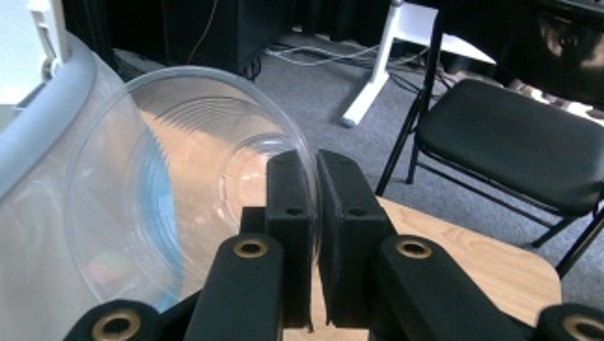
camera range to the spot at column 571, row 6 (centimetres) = 61
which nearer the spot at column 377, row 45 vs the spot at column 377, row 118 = spot at column 377, row 118
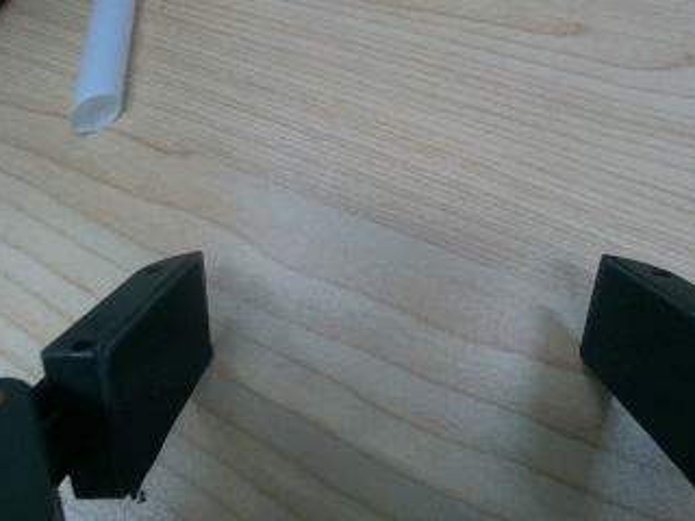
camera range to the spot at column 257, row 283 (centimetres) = 11
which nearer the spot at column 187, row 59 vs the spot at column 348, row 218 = spot at column 348, row 218
